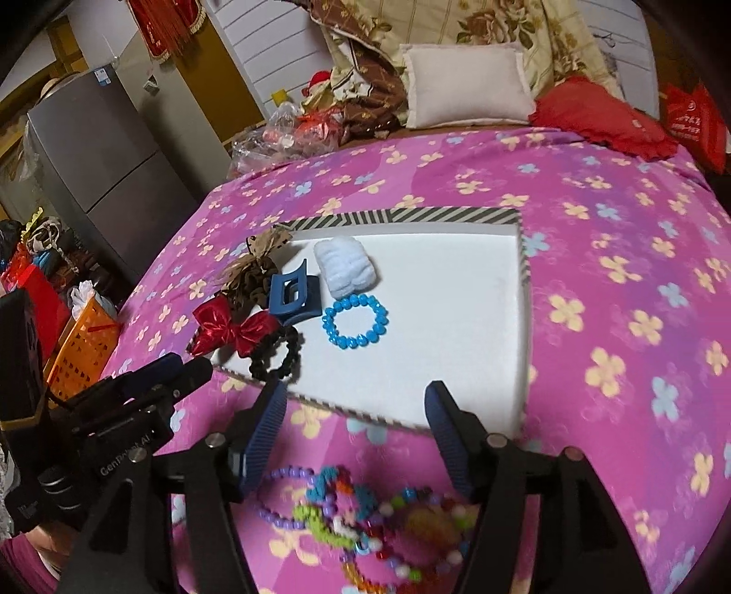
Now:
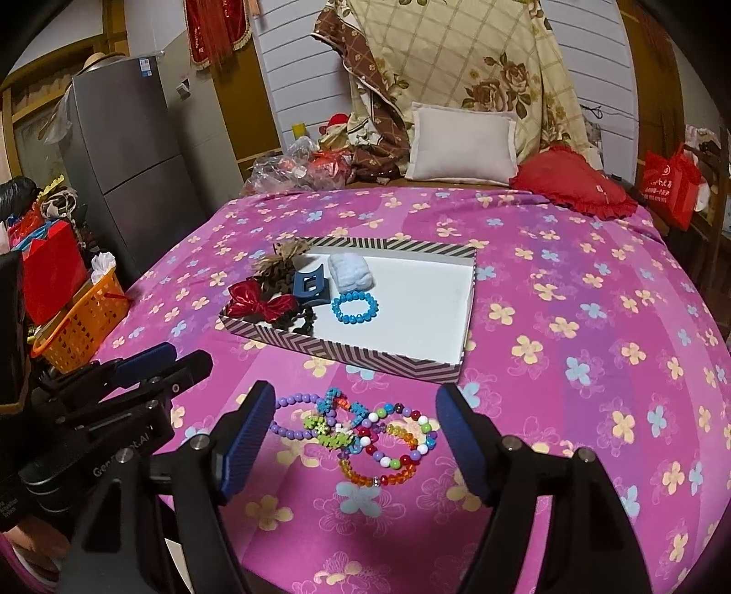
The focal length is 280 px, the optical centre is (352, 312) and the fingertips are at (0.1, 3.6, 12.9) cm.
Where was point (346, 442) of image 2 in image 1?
[349, 546]
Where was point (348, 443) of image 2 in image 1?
[352, 545]
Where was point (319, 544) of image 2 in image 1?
out of view
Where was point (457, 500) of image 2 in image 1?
out of view
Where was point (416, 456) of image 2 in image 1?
[446, 568]
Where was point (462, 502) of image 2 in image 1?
out of view
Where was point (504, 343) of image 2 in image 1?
[575, 365]
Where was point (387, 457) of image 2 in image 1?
[406, 565]
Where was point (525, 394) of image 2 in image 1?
[604, 451]
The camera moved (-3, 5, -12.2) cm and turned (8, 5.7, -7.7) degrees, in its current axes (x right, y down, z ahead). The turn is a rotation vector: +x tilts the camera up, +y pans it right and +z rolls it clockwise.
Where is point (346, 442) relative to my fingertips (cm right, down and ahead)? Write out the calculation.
In image 1: (349, 546)
Lens distortion: too large to triangulate
Estimated depth ≈ 23.3 cm
Right of the camera ≈ -0.6 cm
Down from the camera ≈ 11.7 cm
From the fingertips = (right, down, depth) - fingertips = (-0.6, 11.7, 23.3) - (0.1, 3.6, 12.9) = (-0.7, 8.1, 10.4) cm
Would the fingertips close on that exact spot? no
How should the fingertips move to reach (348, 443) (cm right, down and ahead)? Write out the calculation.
In image 1: (352, 545)
Lens distortion: too large to triangulate
Estimated depth ≈ 23.3 cm
Right of the camera ≈ -0.4 cm
Down from the camera ≈ 11.7 cm
From the fingertips = (right, down, depth) - fingertips = (-0.4, 11.7, 23.3) - (0.1, 3.6, 12.9) = (-0.5, 8.1, 10.4) cm
Would the fingertips close on that exact spot? no
